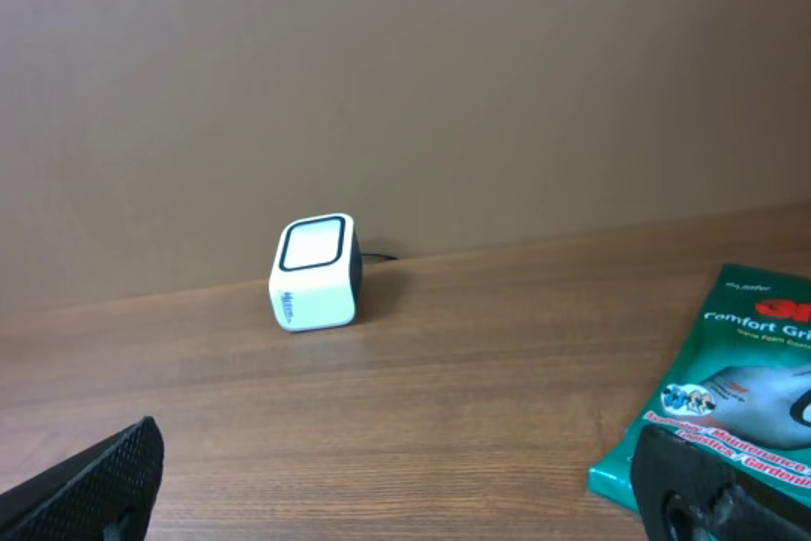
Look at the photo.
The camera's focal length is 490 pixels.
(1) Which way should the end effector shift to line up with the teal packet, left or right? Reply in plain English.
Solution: In this image, the teal packet sits on the gripper's right.
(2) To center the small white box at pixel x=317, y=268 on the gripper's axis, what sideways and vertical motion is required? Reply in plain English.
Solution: The alignment correction needed for the small white box at pixel x=317, y=268 in the gripper's own frame is 0.087 m left and 0.141 m down.
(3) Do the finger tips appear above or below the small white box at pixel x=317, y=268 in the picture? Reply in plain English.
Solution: In the picture, the finger tips are below the small white box at pixel x=317, y=268.
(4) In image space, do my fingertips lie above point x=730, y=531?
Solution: Yes.
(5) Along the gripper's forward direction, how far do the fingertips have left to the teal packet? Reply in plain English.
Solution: Looking down the gripper's axis, the fingertips are behind the teal packet by 0.168 m.
